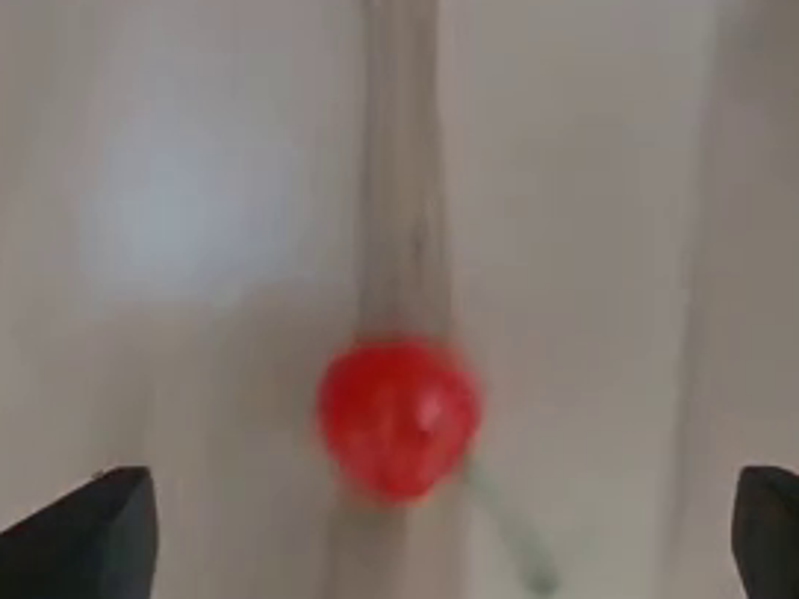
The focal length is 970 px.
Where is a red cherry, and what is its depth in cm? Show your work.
Pixel: (396, 388)
Endpoints: (341, 358), (452, 468)
Span in the image = sqrt((452 - 341)^2 + (468 - 358)^2) = 156 px
Physical span: about 2.4 cm
Depth = focal length * physical span / span in the image = 970 * 2.4 / 156 = 14.9 cm
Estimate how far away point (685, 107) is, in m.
0.16
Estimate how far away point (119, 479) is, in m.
0.10
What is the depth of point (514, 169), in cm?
15.9
